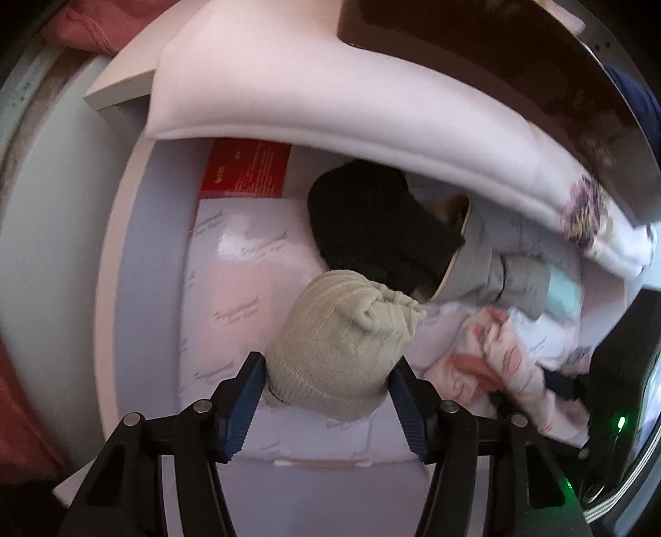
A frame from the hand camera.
What's farther from the viewpoint: the black sock ball located at (x=372, y=223) or the spot at (x=352, y=297)? the black sock ball located at (x=372, y=223)
Estimate the distance from the camera to the red box located at (x=247, y=174). In mm, please. 193 mm
So which is further, the spot at (x=200, y=327) or the spot at (x=432, y=407)? the spot at (x=200, y=327)
